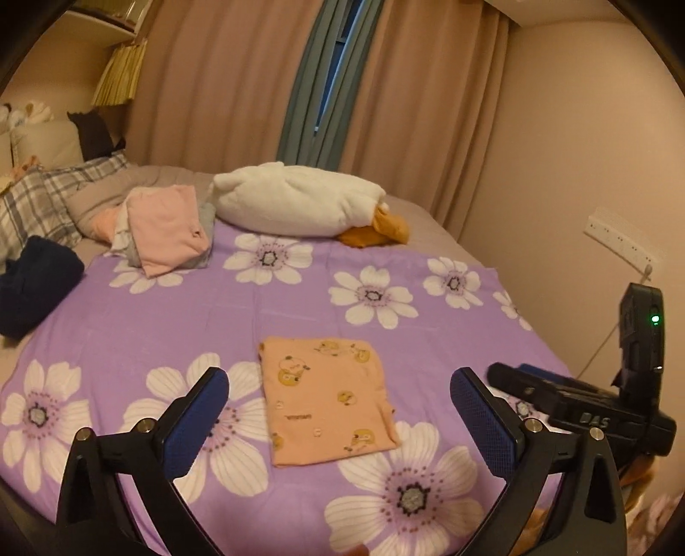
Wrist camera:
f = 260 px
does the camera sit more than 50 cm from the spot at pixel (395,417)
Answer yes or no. no
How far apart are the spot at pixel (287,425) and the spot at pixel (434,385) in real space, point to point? about 28.0 cm
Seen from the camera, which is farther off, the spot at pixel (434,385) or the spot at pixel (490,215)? the spot at pixel (490,215)
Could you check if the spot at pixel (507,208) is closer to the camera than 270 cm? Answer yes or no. yes
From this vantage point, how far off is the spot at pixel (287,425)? about 31.6 cm
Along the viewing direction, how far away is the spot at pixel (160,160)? about 115.2 cm
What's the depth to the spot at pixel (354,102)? about 116.4 cm
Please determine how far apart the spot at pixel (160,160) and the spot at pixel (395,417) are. about 171.5 cm
